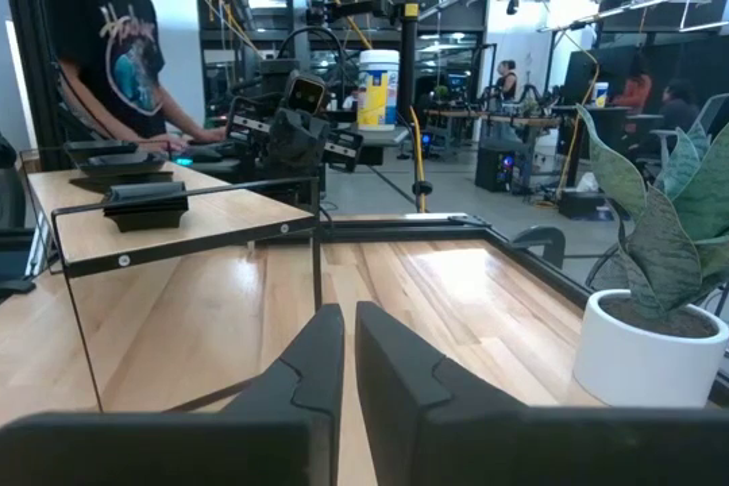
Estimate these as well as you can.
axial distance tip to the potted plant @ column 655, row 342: 0.19 meters
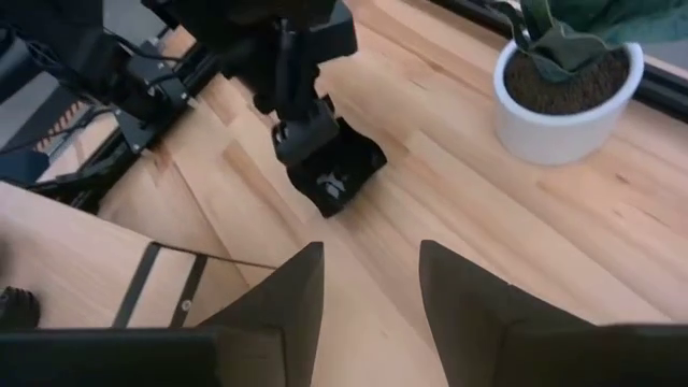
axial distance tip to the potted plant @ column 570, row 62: 0.15 meters
